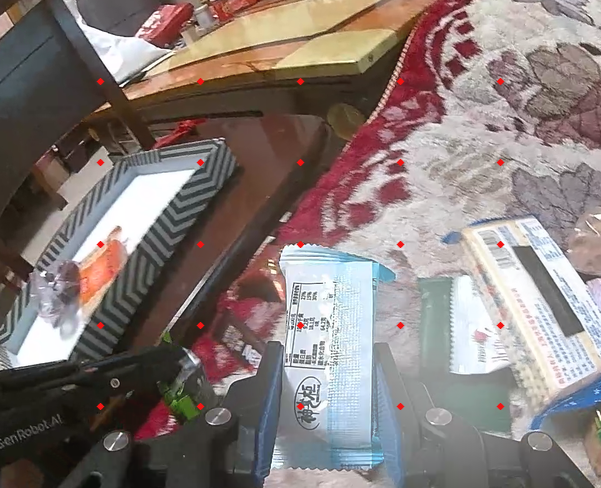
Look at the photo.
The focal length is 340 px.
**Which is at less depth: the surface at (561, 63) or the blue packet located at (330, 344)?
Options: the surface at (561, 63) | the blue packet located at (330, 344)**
the blue packet located at (330, 344)

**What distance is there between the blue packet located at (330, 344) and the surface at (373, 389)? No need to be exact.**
2 cm

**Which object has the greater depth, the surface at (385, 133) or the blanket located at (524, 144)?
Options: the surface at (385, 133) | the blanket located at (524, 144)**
the surface at (385, 133)

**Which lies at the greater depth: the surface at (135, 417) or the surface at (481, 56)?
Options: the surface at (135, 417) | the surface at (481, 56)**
the surface at (481, 56)

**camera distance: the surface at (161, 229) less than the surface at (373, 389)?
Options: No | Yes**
No

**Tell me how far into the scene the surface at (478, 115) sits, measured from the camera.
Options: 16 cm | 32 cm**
32 cm

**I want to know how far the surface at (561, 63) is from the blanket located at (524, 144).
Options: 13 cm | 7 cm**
13 cm

